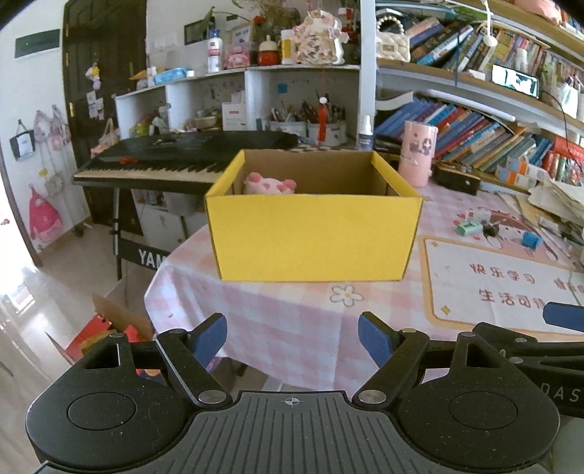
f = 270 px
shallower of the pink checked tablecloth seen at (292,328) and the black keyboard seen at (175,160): The pink checked tablecloth.
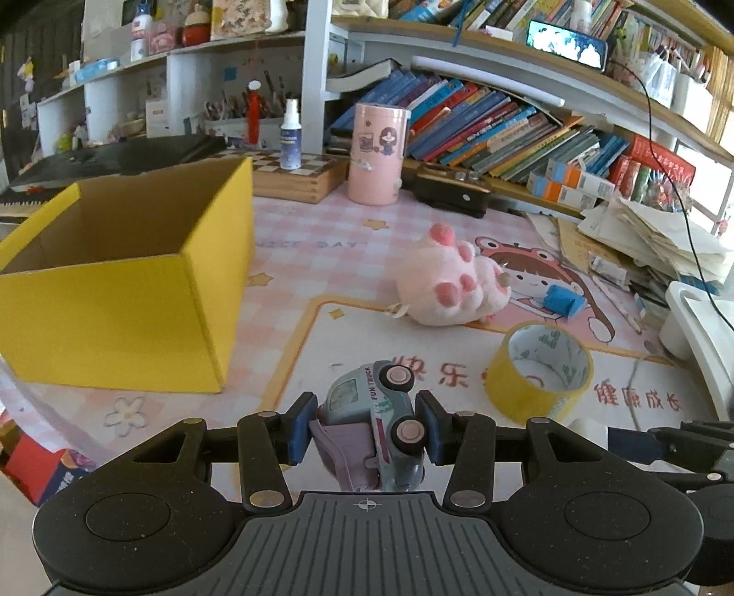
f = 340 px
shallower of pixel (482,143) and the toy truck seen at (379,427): The toy truck seen at (379,427).
